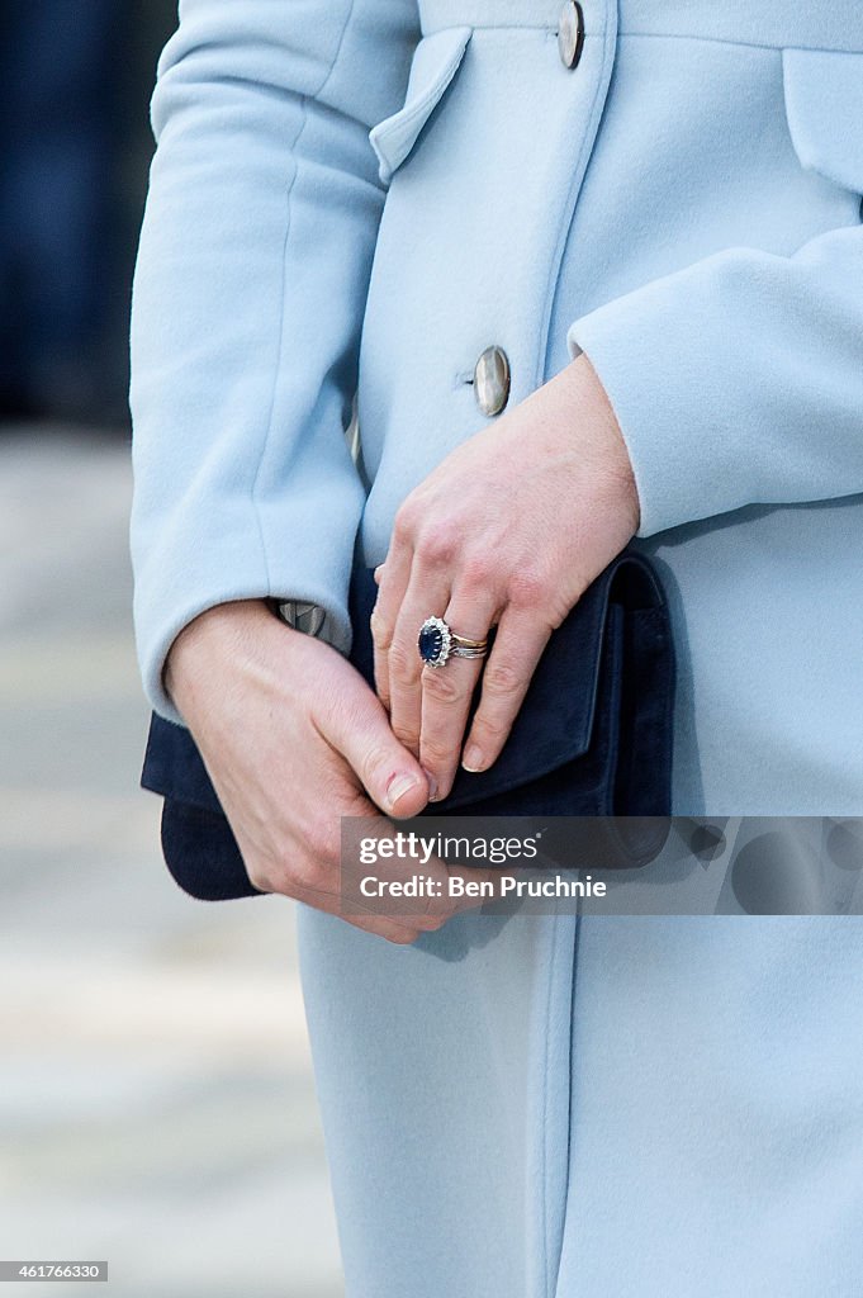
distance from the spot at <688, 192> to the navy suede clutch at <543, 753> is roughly 23.7 centimetres
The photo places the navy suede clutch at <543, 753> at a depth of 105.3 centimetres.
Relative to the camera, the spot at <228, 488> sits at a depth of 116.7 centimetres.
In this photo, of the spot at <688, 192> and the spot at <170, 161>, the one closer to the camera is the spot at <688, 192>.
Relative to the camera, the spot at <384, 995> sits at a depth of 121.0 centimetres.
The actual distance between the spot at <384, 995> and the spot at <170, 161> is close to 40.9 centimetres.
